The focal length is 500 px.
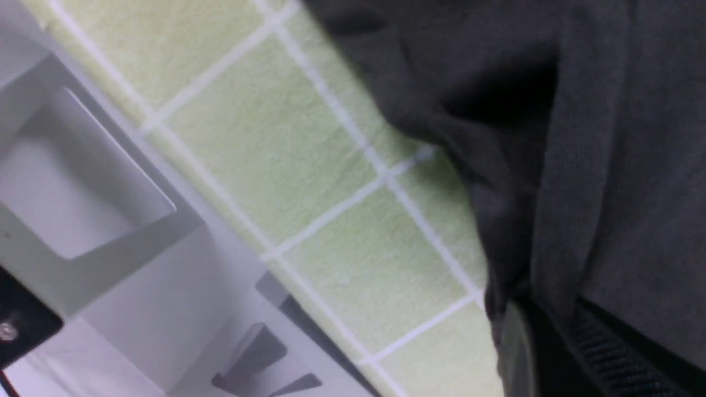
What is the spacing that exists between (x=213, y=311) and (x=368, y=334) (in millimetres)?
216

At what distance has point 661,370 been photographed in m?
0.082

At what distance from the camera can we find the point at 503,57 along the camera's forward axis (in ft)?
0.373

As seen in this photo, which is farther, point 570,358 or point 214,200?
point 214,200

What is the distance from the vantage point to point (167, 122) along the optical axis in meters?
0.127

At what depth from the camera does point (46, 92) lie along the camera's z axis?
302 millimetres

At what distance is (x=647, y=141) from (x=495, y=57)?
47 mm

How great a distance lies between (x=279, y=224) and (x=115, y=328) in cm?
21.5

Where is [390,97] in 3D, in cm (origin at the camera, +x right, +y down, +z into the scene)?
(0.6, -2.6, 12.0)

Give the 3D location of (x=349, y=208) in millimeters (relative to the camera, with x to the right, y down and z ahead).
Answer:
(-4, 0, 137)

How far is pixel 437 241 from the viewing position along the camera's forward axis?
142 mm

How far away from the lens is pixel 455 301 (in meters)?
0.150

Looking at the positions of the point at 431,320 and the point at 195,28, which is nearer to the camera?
the point at 195,28

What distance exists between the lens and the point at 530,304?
4.21 inches

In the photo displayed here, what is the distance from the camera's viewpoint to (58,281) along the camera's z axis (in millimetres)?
179

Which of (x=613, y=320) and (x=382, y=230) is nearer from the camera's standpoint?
(x=613, y=320)

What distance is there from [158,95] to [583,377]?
112mm

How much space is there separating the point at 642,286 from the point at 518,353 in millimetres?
70

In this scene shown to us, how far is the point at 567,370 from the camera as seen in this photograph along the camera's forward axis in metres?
0.083

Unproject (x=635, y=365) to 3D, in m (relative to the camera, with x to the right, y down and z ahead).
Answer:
(0.045, 0.026, 0.084)

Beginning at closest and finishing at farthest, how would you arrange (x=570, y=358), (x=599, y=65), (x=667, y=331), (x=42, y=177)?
(x=570, y=358), (x=599, y=65), (x=667, y=331), (x=42, y=177)

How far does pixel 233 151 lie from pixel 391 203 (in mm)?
44

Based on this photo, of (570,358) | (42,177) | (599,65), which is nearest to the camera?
(570,358)
